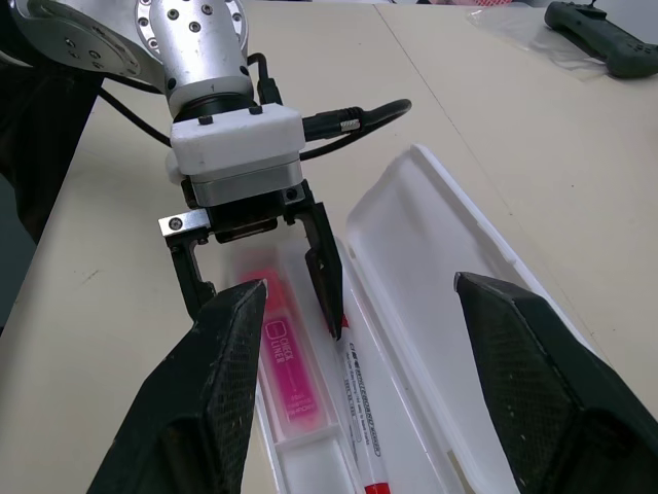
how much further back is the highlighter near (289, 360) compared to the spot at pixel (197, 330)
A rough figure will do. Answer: ~163 millimetres.
